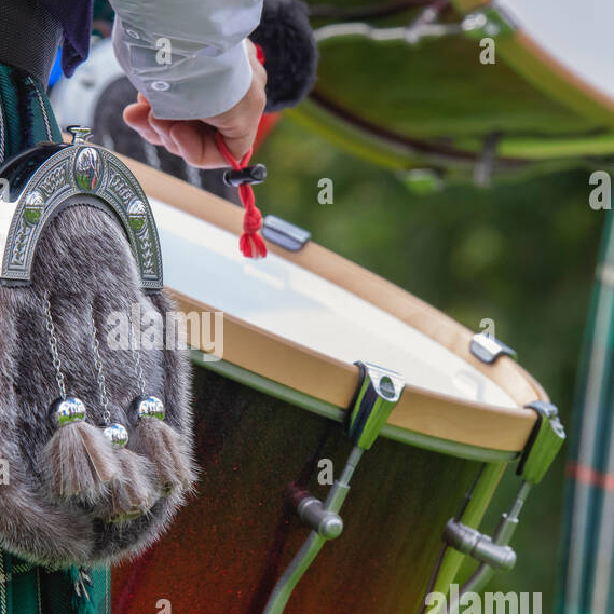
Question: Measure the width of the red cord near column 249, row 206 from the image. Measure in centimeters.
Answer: 0.9 cm

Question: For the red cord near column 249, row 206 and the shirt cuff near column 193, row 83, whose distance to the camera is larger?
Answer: The red cord

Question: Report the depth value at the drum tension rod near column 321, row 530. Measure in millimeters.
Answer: 1603 mm

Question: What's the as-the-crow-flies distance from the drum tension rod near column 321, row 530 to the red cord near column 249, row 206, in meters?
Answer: 0.228 m

